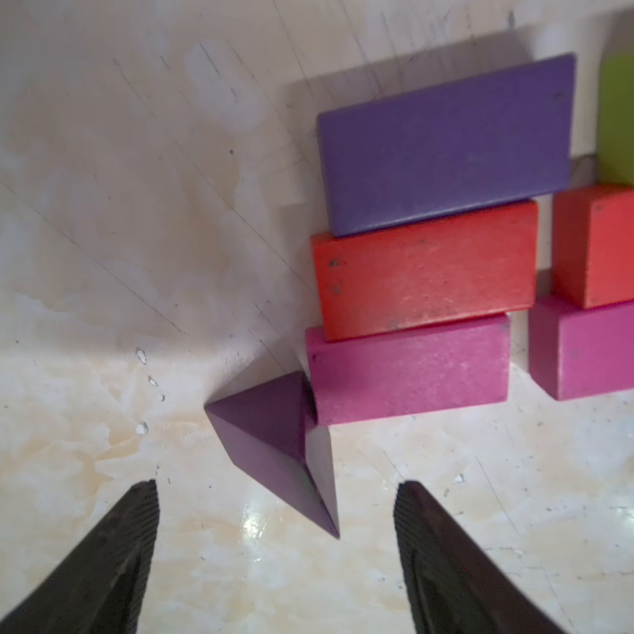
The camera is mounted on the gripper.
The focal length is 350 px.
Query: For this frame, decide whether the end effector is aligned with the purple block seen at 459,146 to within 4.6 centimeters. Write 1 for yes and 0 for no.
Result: 0
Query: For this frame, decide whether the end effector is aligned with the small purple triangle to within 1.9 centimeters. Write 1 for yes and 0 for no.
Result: 1
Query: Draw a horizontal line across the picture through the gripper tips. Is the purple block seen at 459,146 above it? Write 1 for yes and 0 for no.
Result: 1
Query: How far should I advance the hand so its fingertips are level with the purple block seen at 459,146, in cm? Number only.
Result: 3.3
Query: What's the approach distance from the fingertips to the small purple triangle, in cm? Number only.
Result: 1.5
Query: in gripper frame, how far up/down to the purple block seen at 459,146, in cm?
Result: up: 8.1
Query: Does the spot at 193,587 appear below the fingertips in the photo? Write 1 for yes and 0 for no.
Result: 1
